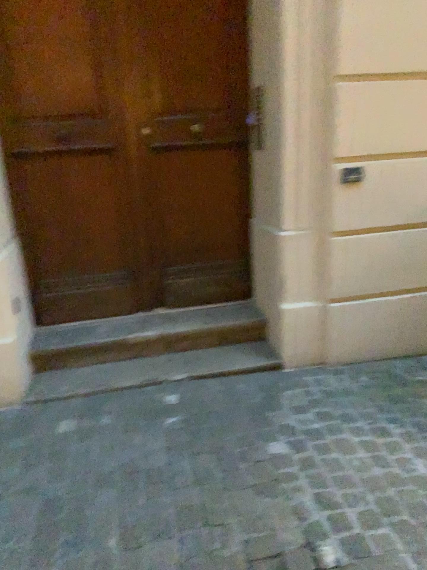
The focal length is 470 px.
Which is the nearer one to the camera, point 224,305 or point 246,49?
point 246,49

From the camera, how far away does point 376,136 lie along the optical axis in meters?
2.40

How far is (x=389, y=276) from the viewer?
8.70 ft

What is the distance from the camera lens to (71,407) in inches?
92.5

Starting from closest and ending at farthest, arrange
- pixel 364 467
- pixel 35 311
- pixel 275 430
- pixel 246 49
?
pixel 364 467 → pixel 275 430 → pixel 246 49 → pixel 35 311

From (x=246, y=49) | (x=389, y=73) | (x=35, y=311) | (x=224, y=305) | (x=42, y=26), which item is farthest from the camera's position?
(x=224, y=305)

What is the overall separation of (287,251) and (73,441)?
140 centimetres

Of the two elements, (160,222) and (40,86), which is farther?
(160,222)

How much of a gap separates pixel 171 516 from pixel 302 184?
1.65 metres

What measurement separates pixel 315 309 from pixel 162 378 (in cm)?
93

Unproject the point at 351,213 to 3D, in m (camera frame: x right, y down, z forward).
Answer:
(0.73, -0.34, 2.50)

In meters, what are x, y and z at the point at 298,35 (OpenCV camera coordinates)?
(0.40, -1.14, 2.22)

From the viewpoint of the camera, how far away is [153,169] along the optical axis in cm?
279

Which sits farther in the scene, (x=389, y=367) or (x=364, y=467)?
(x=389, y=367)

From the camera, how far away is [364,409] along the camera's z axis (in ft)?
7.54

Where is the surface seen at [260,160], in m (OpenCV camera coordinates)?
(0.28, -0.68, 2.74)

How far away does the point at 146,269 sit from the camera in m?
2.96

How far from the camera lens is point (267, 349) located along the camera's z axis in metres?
2.82

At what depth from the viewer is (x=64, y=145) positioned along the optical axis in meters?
2.65

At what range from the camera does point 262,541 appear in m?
1.59

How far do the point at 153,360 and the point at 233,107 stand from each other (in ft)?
5.09

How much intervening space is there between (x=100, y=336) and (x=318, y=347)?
4.13 feet

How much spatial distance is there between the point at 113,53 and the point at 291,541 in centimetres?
246
